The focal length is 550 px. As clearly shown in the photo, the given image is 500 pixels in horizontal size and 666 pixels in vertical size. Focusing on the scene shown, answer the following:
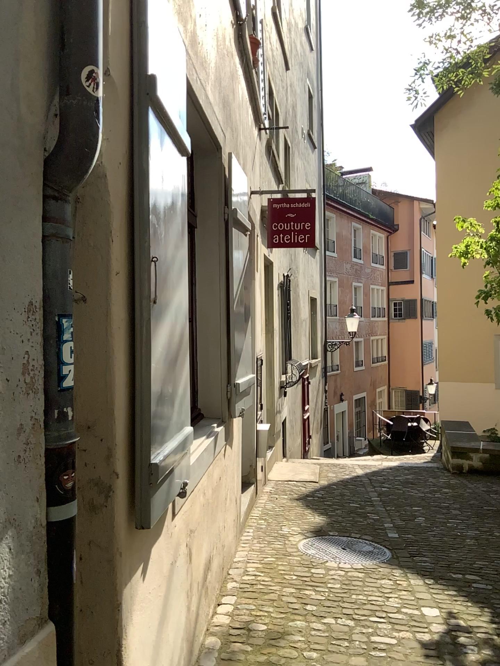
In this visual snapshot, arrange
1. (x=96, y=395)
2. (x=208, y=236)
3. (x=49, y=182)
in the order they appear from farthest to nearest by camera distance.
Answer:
(x=208, y=236)
(x=96, y=395)
(x=49, y=182)

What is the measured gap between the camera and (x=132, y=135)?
167 centimetres

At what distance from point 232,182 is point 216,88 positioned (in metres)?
0.59

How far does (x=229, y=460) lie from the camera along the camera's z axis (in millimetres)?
3713

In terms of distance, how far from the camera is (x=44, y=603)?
50.9 inches

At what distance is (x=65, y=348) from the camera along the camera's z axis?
1.36 meters

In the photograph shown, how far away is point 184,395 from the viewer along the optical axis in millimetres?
2273

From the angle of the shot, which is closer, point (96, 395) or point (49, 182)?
point (49, 182)

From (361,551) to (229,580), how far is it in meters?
1.11

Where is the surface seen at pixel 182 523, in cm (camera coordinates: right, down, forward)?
(-29, 80, 231)

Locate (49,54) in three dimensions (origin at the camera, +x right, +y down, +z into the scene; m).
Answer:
(-0.48, -0.66, 1.33)

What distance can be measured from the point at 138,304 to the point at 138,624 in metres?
1.02

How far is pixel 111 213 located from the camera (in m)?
1.63

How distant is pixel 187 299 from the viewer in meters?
2.67

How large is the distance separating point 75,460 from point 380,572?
2.86 metres

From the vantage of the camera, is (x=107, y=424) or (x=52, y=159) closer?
(x=52, y=159)

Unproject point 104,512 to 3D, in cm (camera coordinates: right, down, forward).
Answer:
(-43, 53, 163)

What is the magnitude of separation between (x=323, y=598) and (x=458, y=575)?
1.06 meters

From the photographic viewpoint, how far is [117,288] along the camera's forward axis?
1.65m

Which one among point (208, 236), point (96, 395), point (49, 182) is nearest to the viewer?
point (49, 182)

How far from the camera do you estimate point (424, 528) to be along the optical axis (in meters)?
4.71

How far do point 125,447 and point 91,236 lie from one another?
0.64 meters

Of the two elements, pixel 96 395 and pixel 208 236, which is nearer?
pixel 96 395
